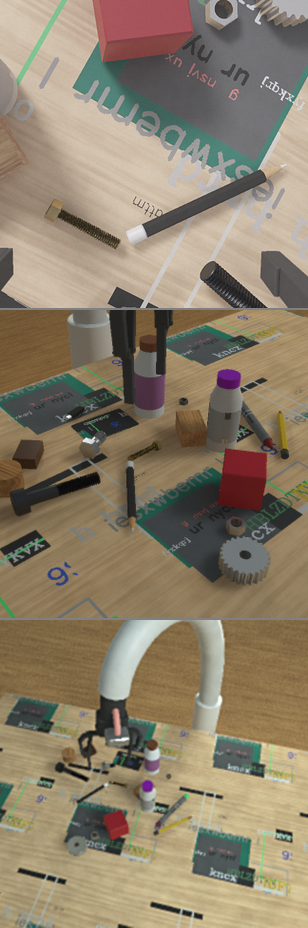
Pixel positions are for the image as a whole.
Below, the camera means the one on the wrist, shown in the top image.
### I'd like to know the distance between the nut located at (215, 18) and the pencil located at (201, 204). Use cm. No need to be exact. Say it as you would aloud.
Thirteen centimetres

### How far apart, point to point, are the bolt located at (80, 224) and the point at (155, 192) (cm)? No need to be exact. Say it as you would aloud.
Six centimetres

### Camera-to-nut located at (215, 18) range (cm)? No need to be exact. Say it as you would aloud.
Twenty-six centimetres

### Could you estimate how far the bolt located at (80, 224) is from the camera (cm)? No need to be exact. Say it as you would aloud.
Twenty-five centimetres

### Any idea how far the point at (84, 90) is from the point at (54, 299) (cm)? No need to be exact. Say it as you would aloud.
Fourteen centimetres

### depth of the point at (80, 261)
Use cm. No need to be exact. Say it as you would aloud.
Twenty-six centimetres

